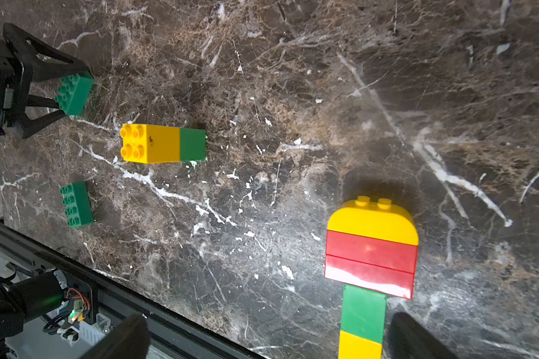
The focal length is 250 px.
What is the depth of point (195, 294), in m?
0.321
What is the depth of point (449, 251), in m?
0.194
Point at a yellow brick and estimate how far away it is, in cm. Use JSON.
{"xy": [360, 352], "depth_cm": 20.1}
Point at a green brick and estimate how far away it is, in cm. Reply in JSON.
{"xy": [363, 302], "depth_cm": 19.6}
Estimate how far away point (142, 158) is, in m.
0.222
